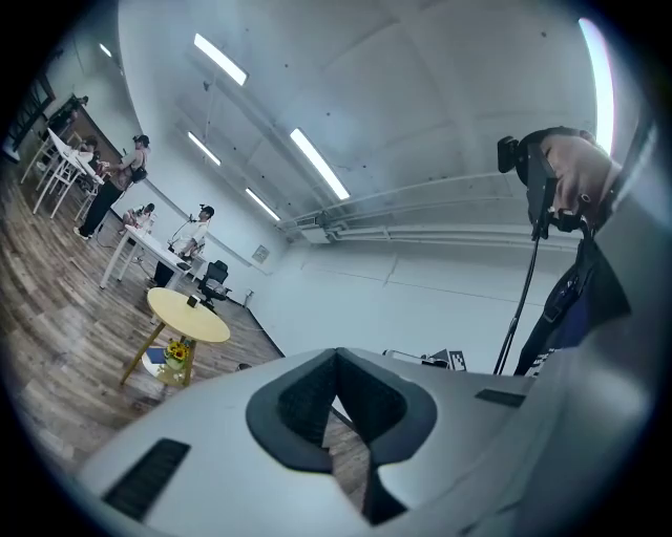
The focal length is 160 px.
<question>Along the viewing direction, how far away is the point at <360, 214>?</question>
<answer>147.7 in</answer>
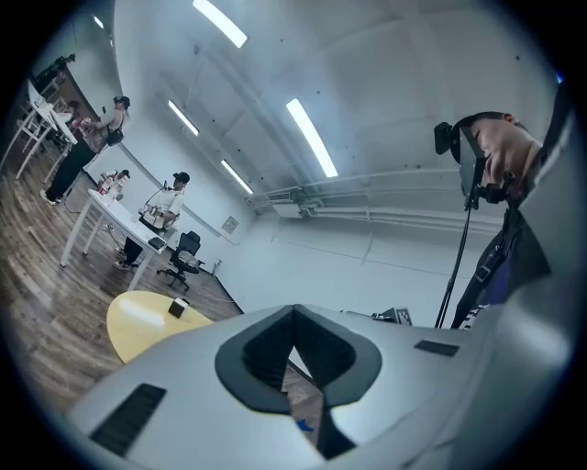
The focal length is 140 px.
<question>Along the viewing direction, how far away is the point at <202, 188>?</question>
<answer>189.9 in</answer>
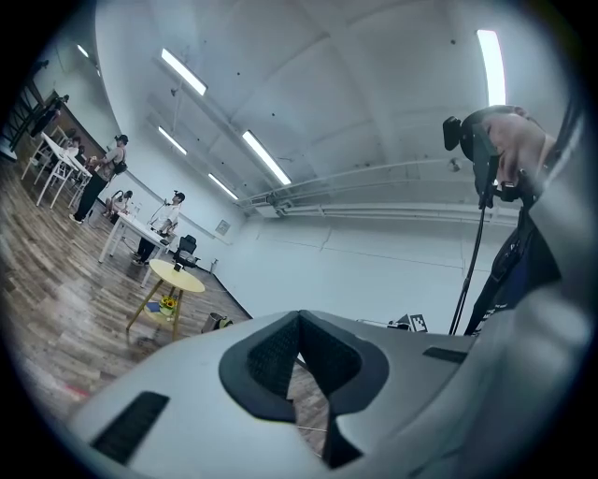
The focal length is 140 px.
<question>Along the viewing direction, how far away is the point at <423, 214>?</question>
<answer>79.5 in</answer>
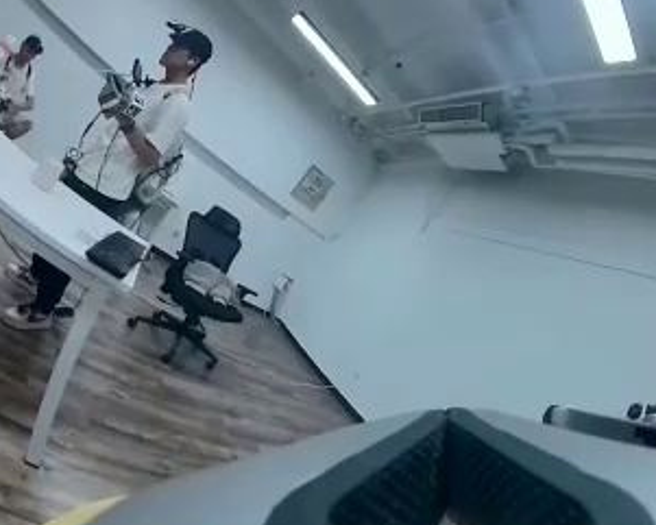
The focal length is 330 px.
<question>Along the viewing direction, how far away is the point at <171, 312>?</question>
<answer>141.0 in</answer>
